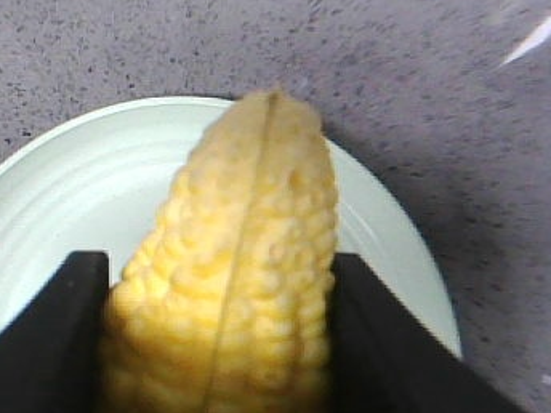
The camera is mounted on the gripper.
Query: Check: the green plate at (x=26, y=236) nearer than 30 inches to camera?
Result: Yep.
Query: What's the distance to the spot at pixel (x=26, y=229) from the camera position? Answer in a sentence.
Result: Seen from the camera, the spot at pixel (x=26, y=229) lies at a depth of 12.2 inches.
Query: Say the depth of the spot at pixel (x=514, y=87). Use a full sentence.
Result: The distance between the camera and the spot at pixel (x=514, y=87) comes out to 14.5 inches.
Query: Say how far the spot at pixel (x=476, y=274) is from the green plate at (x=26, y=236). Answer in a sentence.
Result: Taking depth into account, the spot at pixel (x=476, y=274) and the green plate at (x=26, y=236) are 7.4 inches apart.
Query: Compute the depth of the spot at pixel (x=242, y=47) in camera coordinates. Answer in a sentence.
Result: From the lens, the spot at pixel (x=242, y=47) is about 13.7 inches away.
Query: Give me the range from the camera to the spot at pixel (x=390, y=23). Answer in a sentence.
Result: Along the camera's viewing axis, the spot at pixel (x=390, y=23) is 14.3 inches out.
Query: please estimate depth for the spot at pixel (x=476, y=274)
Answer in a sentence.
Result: The spot at pixel (x=476, y=274) has a depth from the camera of 13.8 inches.
